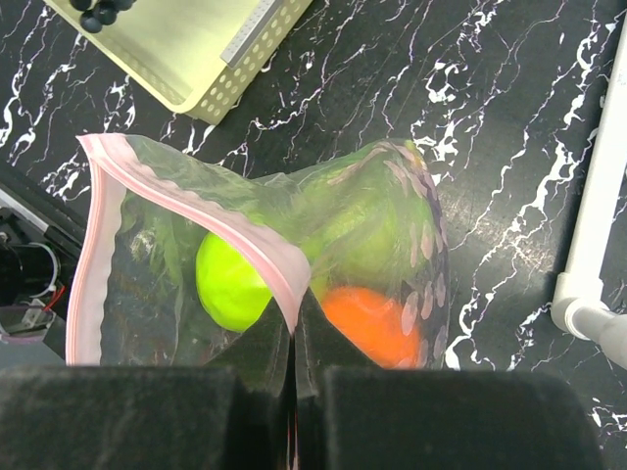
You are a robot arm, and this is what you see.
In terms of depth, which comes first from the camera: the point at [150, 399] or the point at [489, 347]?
point at [150, 399]

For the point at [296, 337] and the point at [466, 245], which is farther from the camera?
point at [466, 245]

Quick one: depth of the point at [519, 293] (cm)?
39.7

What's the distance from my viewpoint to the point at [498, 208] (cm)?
40.3

